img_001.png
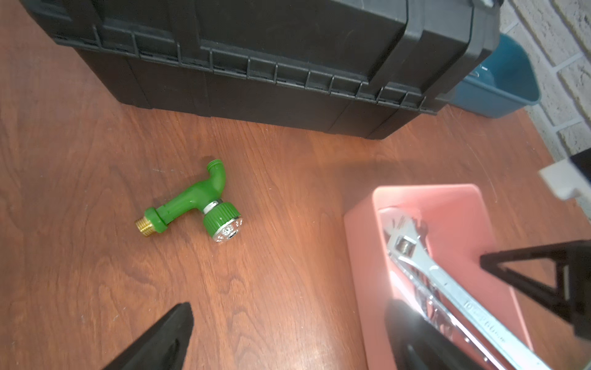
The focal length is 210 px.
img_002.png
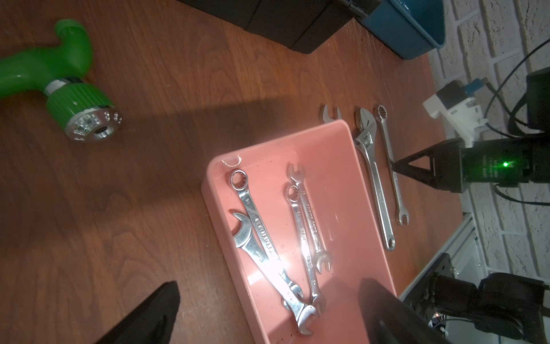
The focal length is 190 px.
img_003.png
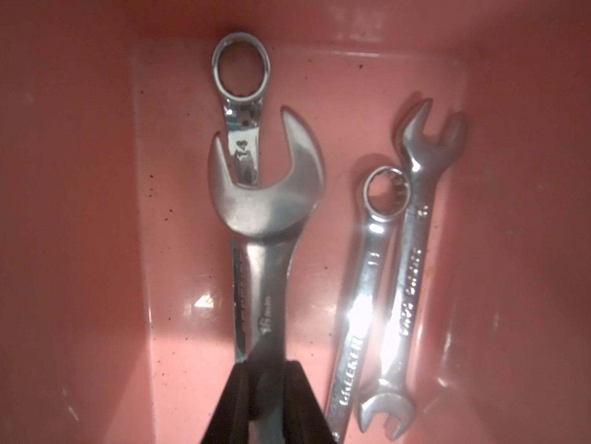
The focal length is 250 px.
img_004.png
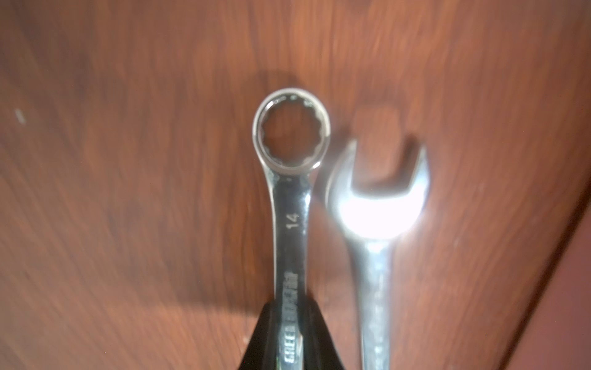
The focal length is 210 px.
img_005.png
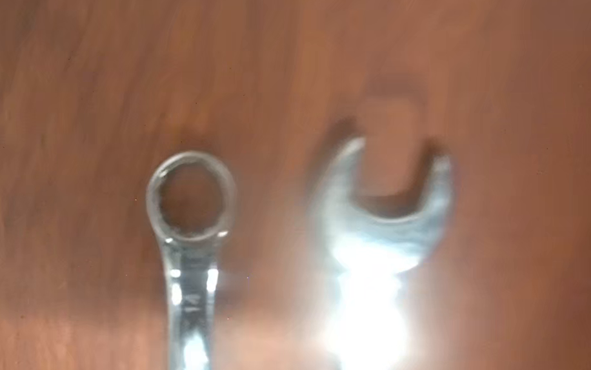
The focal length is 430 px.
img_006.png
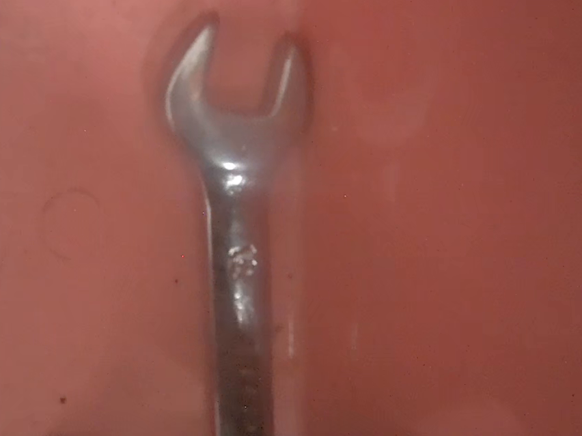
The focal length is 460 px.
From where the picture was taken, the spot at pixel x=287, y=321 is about ten centimetres away.
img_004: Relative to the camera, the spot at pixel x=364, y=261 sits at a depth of eight centimetres.
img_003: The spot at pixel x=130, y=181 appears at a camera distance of nine centimetres.
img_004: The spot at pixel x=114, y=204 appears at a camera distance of eight centimetres.
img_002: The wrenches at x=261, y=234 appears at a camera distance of twenty-three centimetres.
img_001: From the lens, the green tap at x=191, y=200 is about twenty-three centimetres away.
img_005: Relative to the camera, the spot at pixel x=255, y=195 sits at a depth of twelve centimetres.
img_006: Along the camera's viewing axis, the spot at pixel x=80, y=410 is nine centimetres out.
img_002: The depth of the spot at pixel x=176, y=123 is twenty centimetres.
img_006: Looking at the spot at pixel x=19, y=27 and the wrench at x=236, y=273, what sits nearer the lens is the spot at pixel x=19, y=27.
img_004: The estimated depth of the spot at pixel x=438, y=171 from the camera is seven centimetres.
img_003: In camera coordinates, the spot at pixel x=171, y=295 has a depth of eleven centimetres.
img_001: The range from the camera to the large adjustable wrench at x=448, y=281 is twenty-four centimetres.
